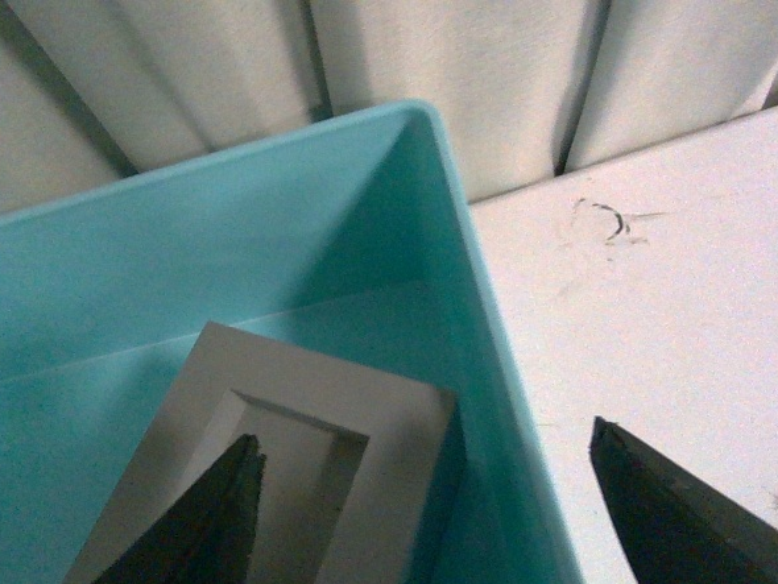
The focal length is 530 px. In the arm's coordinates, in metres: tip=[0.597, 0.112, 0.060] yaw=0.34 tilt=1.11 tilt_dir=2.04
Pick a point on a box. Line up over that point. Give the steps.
Box: pixel (321, 237)
Where the gripper would land: (438, 510)
Offset right in the image ≈ -0.046 m
Offset up in the image ≈ 0.123 m
Image right, in the arm's axes = (cos(yaw), sin(yaw)) = (cos(0.34), sin(0.34)) = (0.943, 0.333)
Image up, in the arm's axes = (-sin(yaw), cos(yaw)) = (-0.333, 0.943)
Move = offset right × image right + offset up × image up = -0.046 × (0.943, 0.333) + 0.123 × (-0.333, 0.943) = (-0.084, 0.101) m
Goal = tip + move = (0.597, 0.112) + (-0.084, 0.101) = (0.513, 0.213) m
Distance to move = √((-0.084)² + 0.101²) = 0.131 m
Lined up to begin with (within 0.02 m)? 0.131 ≥ 0.02, so no
